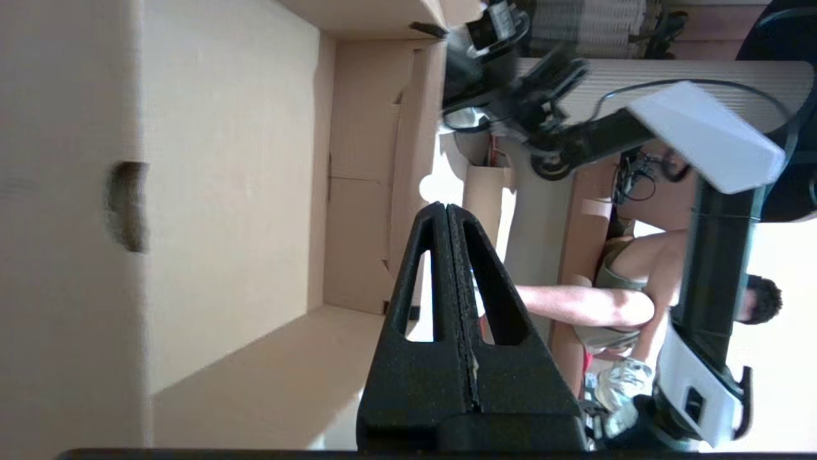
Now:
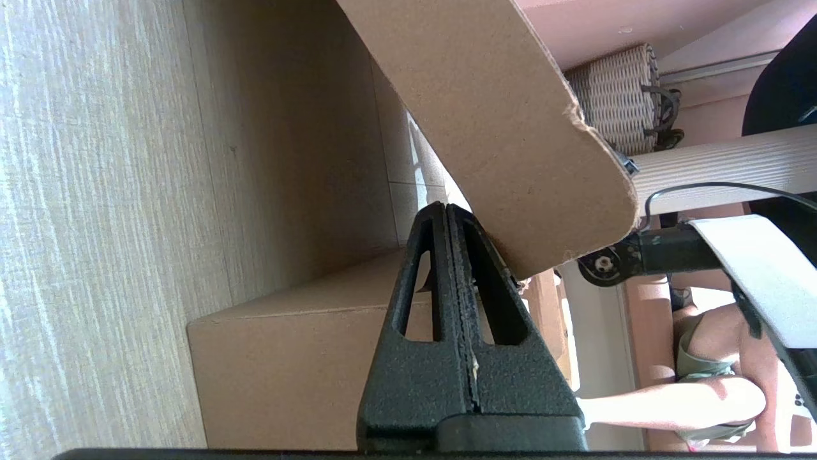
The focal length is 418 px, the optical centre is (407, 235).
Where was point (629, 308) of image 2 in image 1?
[570, 218]
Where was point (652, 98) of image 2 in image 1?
[648, 2]
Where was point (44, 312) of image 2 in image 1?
out of view
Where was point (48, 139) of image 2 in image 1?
out of view
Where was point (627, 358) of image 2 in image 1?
[555, 264]
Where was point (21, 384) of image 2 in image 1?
out of view
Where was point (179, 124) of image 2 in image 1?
out of view
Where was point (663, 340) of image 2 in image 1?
[591, 254]
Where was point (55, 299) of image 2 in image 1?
out of view
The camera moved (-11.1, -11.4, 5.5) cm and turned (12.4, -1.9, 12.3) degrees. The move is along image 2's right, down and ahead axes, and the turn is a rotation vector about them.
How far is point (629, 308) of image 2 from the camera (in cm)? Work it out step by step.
Same point in image 1: (570, 218)
Lens distortion: small
Without the rotation = (570, 218) rotated by (-12.4, 1.9, -12.3) degrees = (589, 272)
Parallax in x = 589 − 629 = -40 px
Pixels from centre = 589 − 407 = 182 px
Depth = (focal length × move right − pixels from centre × move ahead) ÷ parallax = (418 × (-11.1) − 182 × 5.5) ÷ (-40) = (-4639.8 − 1001) ÷ (-40) = -5640.8 ÷ (-40) = 141.0 cm
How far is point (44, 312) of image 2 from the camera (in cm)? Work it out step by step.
Same point in image 1: out of view, so can't triangulate
Depth ≈ 11.5 cm
